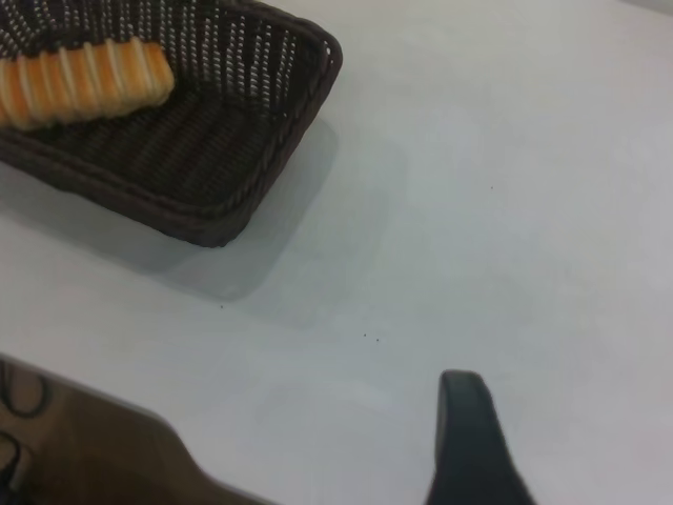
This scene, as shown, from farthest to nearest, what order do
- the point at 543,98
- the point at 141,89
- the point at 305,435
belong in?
the point at 543,98 → the point at 141,89 → the point at 305,435

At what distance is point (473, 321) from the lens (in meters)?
0.465

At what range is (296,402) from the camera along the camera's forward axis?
0.427m

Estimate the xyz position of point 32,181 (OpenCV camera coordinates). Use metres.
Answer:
(-0.233, -0.060, 0.503)

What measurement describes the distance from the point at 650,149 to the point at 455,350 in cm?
26.8

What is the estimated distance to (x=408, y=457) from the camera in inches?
16.24

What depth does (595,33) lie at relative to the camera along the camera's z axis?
0.632m

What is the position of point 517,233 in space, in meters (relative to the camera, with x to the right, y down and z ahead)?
(0.147, -0.020, 0.506)

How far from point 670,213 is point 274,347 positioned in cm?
34.0

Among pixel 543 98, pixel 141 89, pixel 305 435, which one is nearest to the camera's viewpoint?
pixel 305 435

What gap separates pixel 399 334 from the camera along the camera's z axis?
0.456 m

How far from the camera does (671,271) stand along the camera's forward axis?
49.7 cm

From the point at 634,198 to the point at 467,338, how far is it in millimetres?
199

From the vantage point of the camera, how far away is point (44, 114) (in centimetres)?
48.3

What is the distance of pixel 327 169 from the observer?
1.730ft

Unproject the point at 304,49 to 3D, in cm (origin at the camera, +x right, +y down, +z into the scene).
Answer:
(-1.9, -15.3, 47.1)

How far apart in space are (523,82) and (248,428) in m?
0.397

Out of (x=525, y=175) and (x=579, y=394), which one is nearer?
(x=579, y=394)

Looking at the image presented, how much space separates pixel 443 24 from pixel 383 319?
0.324 meters

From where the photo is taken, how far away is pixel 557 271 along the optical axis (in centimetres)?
49.0

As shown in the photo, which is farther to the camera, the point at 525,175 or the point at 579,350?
the point at 525,175

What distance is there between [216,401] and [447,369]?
159 mm

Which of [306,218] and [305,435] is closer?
[305,435]
